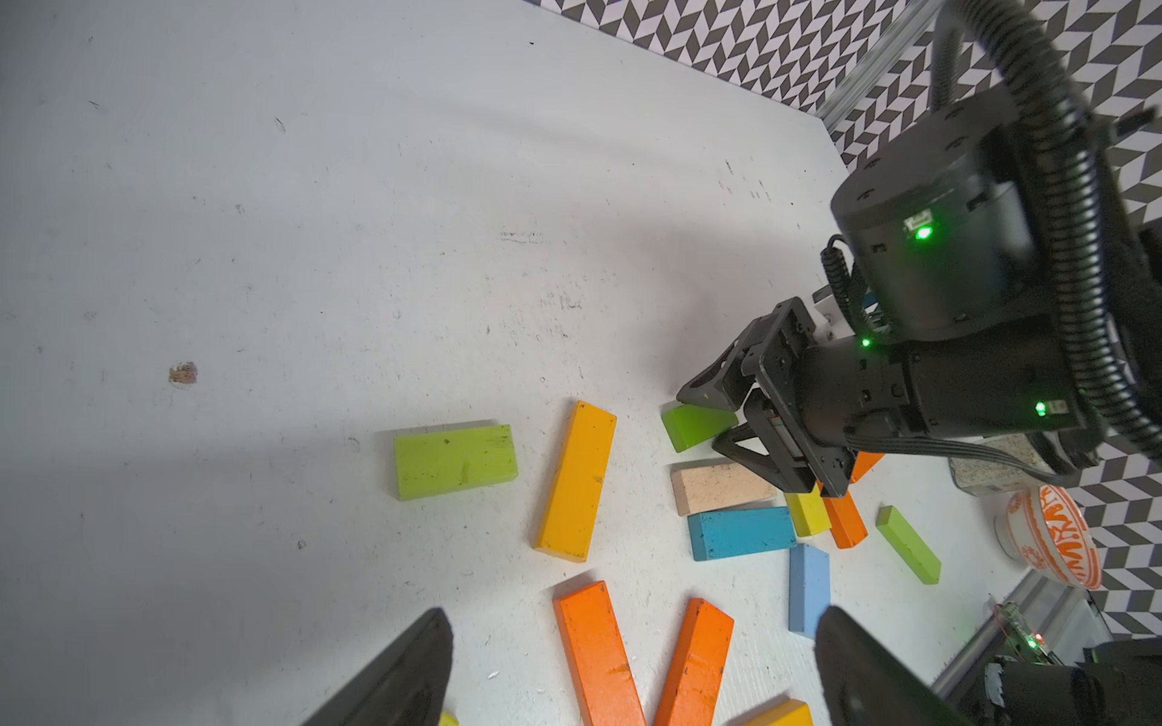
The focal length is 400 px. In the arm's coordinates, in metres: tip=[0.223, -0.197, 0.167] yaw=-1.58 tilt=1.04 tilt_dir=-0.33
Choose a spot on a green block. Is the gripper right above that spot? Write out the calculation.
Green block: at (695, 426)
Where the gripper would land: (479, 614)
Gap right in the image ≈ 0.140 m
Gap up in the image ≈ 0.117 m
Image right, in the arm's axes = (cos(yaw), sin(yaw)) = (cos(-1.58), sin(-1.58)) = (-0.009, -1.000)
Image up, in the arm's axes = (-sin(yaw), cos(yaw)) = (1.000, -0.009)
Move = gap right × image right + gap up × image up = 0.140 × (-0.009, -1.000) + 0.117 × (1.000, -0.009) = (0.116, -0.141) m
Target = tip + move = (0.223, -0.197) + (0.116, -0.141) = (0.339, -0.338) m
Length of the move = √(0.116² + (-0.141)²) = 0.183 m
Lined up (within 0.02 m)? 0.183 ≥ 0.02, so no
